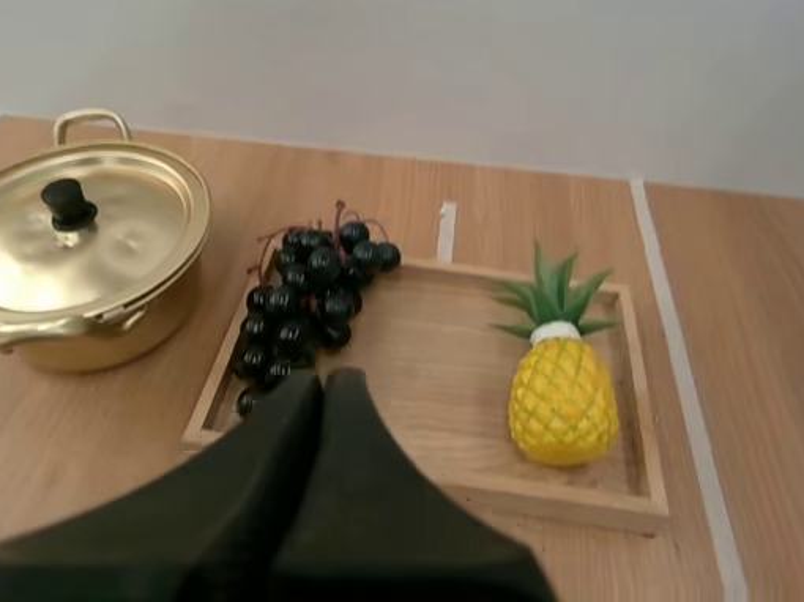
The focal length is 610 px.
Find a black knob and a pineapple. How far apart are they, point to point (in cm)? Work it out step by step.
Black knob: pixel (73, 211), depth ≈ 37.0 cm
Pineapple: pixel (565, 413), depth ≈ 30.9 cm
Difference in the image plane ≈ 30.1 cm
Depth difference = 37.0 - 30.9 = 6.1 cm
Straight-line distance = sqrt(difference in the image plane^2 + depth difference^2) = sqrt(30.1^2 + 6.1^2) = 30.7 cm
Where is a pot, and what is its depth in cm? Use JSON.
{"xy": [67, 256], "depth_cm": 36.1}
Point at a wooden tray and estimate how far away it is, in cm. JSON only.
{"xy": [428, 349], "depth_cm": 40.0}
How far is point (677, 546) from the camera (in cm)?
32.3
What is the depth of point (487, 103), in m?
0.52
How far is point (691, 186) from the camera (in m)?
0.54
